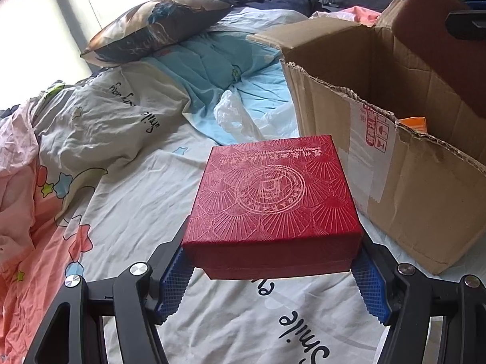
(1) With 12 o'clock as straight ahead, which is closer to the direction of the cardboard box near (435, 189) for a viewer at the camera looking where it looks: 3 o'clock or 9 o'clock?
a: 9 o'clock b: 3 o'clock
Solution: b
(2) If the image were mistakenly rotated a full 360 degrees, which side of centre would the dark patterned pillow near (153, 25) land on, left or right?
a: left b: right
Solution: a
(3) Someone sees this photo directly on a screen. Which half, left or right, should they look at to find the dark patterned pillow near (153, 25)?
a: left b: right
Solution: a
